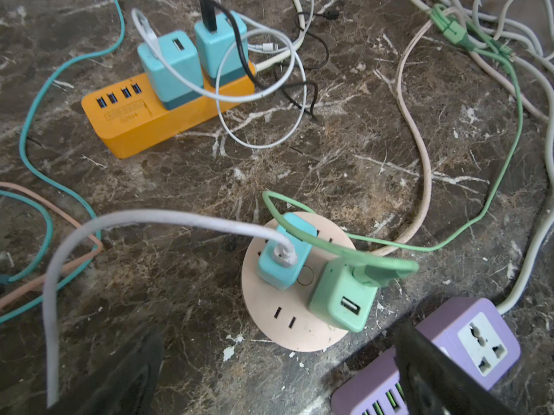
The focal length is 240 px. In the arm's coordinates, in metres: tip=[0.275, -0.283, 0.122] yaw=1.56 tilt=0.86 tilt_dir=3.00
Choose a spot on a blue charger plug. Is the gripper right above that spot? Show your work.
Blue charger plug: pixel (284, 276)
Spot straight below the gripper: (258, 325)
Error right in the picture ~ 0.012 m
Error up in the picture ~ 0.027 m
Picture right, in the arm's axes = (cos(yaw), sin(yaw)) = (cos(1.56), sin(1.56)) = (0.011, 1.000)
Picture up, in the arm's axes = (-sin(yaw), cos(yaw)) = (-1.000, 0.011)
Move = error right * picture right + error up * picture up = 0.012 * (0.011, 1.000) + 0.027 * (-1.000, 0.011) = (-0.027, 0.012) m
New position = tip + move = (0.275, -0.283) + (-0.027, 0.012) = (0.248, -0.271) m
Distance to move = sqrt((-0.027)**2 + 0.012**2) = 0.030 m
Lined up (within 0.02 m)? 0.030 >= 0.02, so no
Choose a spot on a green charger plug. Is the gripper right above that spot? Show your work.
Green charger plug: pixel (342, 297)
Spot straight below the gripper: (258, 325)
Error right in the picture ~ 0.047 m
Error up in the picture ~ 0.017 m
Picture right, in the arm's axes = (cos(yaw), sin(yaw)) = (cos(1.56), sin(1.56)) = (0.011, 1.000)
Picture up, in the arm's axes = (-sin(yaw), cos(yaw)) = (-1.000, 0.011)
Move = error right * picture right + error up * picture up = 0.047 * (0.011, 1.000) + 0.017 * (-1.000, 0.011) = (-0.016, 0.047) m
New position = tip + move = (0.275, -0.283) + (-0.016, 0.047) = (0.259, -0.236) m
Distance to move = sqrt((-0.016)**2 + 0.047**2) = 0.050 m
Lined up (within 0.02 m)? 0.050 >= 0.02, so no
